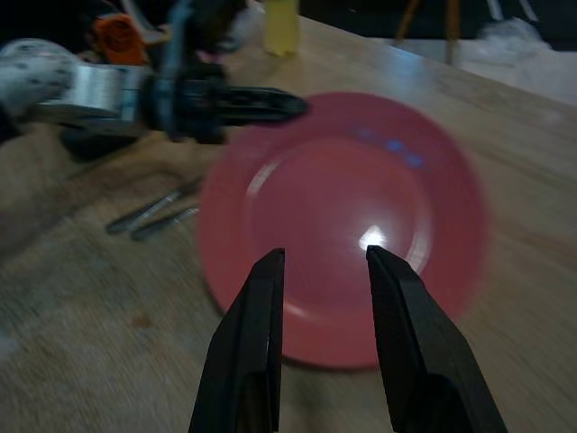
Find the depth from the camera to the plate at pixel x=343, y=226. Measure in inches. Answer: 11.5 in, roughly.
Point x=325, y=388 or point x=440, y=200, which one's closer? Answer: Point x=325, y=388 is closer.
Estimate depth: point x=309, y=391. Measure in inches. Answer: Maybe 9.1 in.
